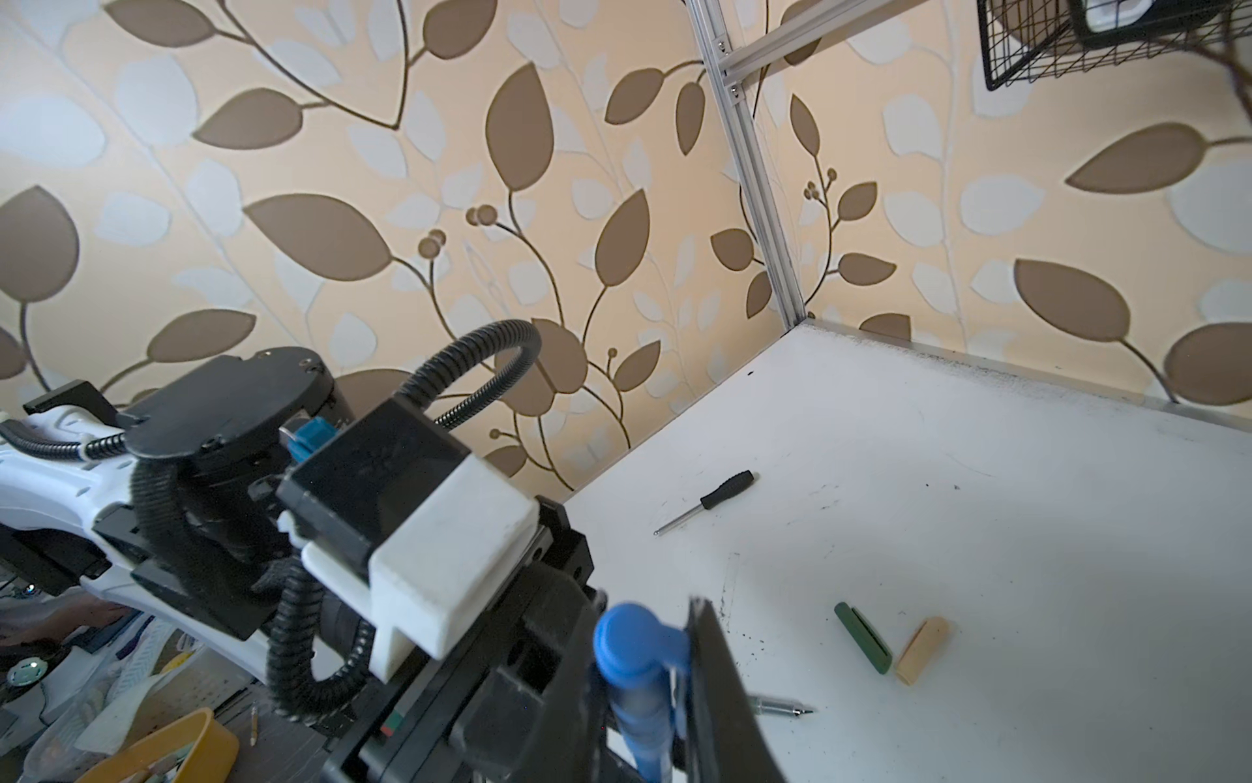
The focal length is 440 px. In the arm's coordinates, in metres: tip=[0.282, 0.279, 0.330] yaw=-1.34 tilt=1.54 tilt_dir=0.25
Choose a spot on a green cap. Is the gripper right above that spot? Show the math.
Green cap: at (864, 637)
Where the gripper would land: below the picture
Error right in the picture ~ 0.066 m
Error up in the picture ~ 0.164 m
Picture right, in the arm's axes = (cos(yaw), sin(yaw)) = (cos(-1.34), sin(-1.34)) = (0.229, -0.973)
Picture up, in the arm's axes = (-sin(yaw), cos(yaw)) = (0.973, 0.229)
Move = error right * picture right + error up * picture up = 0.066 * (0.229, -0.973) + 0.164 * (0.973, 0.229) = (0.175, -0.027) m
Goal = tip + move = (0.282, 0.279) + (0.175, -0.027) = (0.457, 0.252) m
Length of the move = sqrt(0.175**2 + (-0.027)**2) = 0.177 m
Lined up (within 0.02 m)? 0.177 >= 0.02, so no
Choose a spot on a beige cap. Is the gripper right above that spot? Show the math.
Beige cap: at (923, 650)
Where the gripper would land: below the picture
Error right in the picture ~ 0.103 m
Error up in the picture ~ 0.146 m
Picture right, in the arm's axes = (cos(yaw), sin(yaw)) = (cos(-1.34), sin(-1.34)) = (0.229, -0.973)
Picture up, in the arm's axes = (-sin(yaw), cos(yaw)) = (0.973, 0.229)
Move = error right * picture right + error up * picture up = 0.103 * (0.229, -0.973) + 0.146 * (0.973, 0.229) = (0.166, -0.067) m
Goal = tip + move = (0.282, 0.279) + (0.166, -0.067) = (0.448, 0.212) m
Length of the move = sqrt(0.166**2 + (-0.067)**2) = 0.179 m
Lined up (within 0.02 m)? 0.179 >= 0.02, so no
